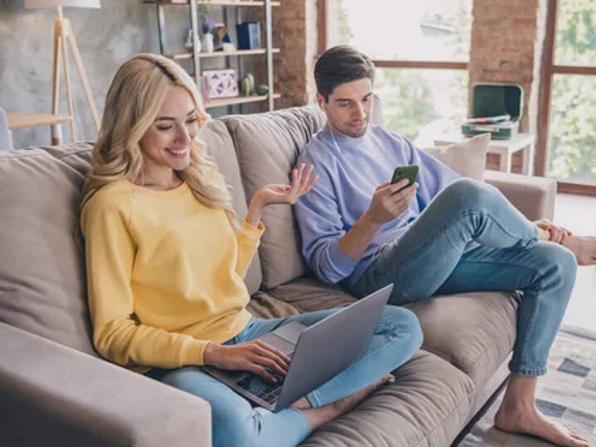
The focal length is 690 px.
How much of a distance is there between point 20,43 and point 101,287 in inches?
138

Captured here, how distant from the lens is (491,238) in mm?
1770

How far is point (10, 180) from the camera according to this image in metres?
1.37

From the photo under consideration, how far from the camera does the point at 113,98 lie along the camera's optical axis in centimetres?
142

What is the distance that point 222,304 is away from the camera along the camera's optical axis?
4.87 feet

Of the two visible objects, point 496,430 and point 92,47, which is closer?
point 496,430

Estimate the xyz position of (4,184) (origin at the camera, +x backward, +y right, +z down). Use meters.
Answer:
(-1.36, -0.55, -0.07)

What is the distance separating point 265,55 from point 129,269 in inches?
179

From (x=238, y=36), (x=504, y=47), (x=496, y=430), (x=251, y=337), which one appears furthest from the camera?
(x=238, y=36)

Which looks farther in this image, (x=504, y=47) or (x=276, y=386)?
(x=504, y=47)

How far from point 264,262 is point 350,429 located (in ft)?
2.32

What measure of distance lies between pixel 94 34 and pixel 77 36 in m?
0.12

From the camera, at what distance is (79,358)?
1150 mm

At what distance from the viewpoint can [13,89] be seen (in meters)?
4.32

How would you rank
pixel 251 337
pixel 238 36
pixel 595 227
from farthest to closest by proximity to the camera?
pixel 238 36 > pixel 595 227 > pixel 251 337

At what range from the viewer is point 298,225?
1.99 meters

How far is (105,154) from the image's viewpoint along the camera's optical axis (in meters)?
1.42

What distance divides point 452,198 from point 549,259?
0.33 meters

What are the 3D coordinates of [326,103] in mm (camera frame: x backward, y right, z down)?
(-2005, 82, -345)

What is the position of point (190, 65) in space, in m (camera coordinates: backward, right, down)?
(-5.37, -0.81, -1.20)

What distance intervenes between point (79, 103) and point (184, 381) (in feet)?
12.5

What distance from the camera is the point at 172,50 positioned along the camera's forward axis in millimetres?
5183

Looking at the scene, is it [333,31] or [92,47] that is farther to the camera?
[333,31]
